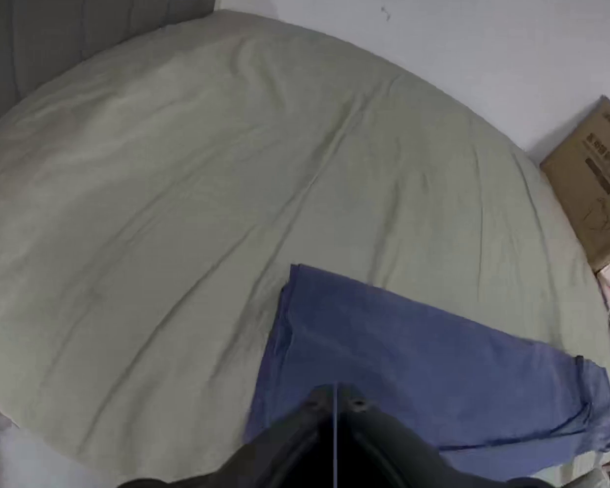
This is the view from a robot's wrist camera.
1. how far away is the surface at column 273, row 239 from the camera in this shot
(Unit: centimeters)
25.0 centimeters.
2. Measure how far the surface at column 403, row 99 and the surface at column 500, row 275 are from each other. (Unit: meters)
0.492 meters.
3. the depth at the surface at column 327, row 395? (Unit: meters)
0.091 meters.
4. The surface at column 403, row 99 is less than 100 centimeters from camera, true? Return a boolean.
True
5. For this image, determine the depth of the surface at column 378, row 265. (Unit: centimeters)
27.1 centimeters.
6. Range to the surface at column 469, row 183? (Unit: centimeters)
45.9 centimeters.
